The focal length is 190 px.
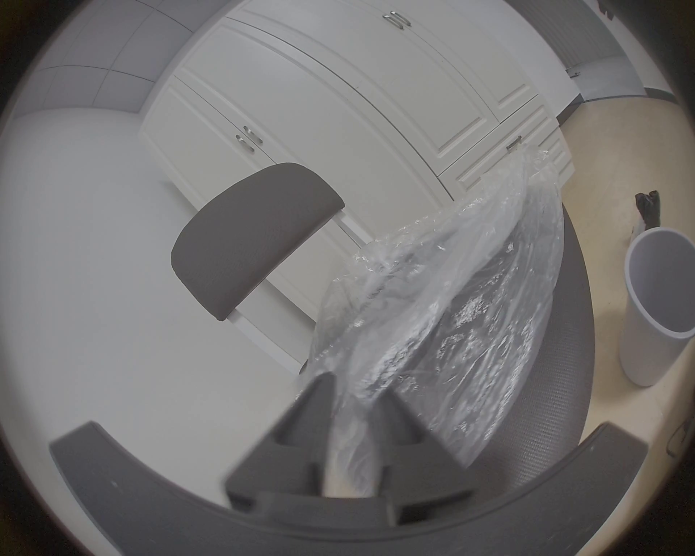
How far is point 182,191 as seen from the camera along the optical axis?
64.1 cm

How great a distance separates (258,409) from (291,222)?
0.688 meters

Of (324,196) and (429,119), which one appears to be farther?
(429,119)

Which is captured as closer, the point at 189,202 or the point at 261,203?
the point at 261,203

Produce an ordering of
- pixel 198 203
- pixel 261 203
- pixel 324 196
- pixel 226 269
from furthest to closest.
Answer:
pixel 198 203, pixel 324 196, pixel 261 203, pixel 226 269

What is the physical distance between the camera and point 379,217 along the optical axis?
677 millimetres

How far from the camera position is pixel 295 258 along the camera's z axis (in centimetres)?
75.5

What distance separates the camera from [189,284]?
277mm

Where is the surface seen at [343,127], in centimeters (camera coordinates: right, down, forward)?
(-1.4, -53.4, 55.0)

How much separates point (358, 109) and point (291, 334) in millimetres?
1042

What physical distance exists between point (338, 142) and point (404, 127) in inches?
9.57

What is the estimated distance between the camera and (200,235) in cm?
29.8

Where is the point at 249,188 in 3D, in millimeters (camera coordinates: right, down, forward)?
(-214, -196, 357)

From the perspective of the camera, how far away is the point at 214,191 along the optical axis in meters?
0.648

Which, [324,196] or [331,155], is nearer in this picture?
[324,196]

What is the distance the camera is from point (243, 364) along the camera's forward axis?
67.6cm

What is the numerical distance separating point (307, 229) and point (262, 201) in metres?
0.115

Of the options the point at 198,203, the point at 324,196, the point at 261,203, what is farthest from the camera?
the point at 198,203

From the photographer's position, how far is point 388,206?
65.9 centimetres

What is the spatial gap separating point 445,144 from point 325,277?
2.309 ft

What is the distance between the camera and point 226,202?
0.332 meters

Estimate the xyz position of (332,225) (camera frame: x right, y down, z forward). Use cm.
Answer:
(-5.5, -20.3, 69.6)

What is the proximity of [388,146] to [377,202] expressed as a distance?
0.210 metres
